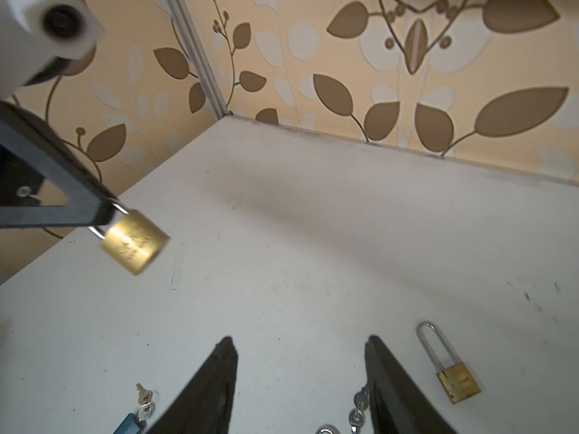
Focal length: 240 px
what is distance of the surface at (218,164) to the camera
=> That's 61.6 centimetres.
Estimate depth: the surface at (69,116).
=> Estimated at 56.0 centimetres.
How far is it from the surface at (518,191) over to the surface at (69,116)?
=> approx 89.1 centimetres
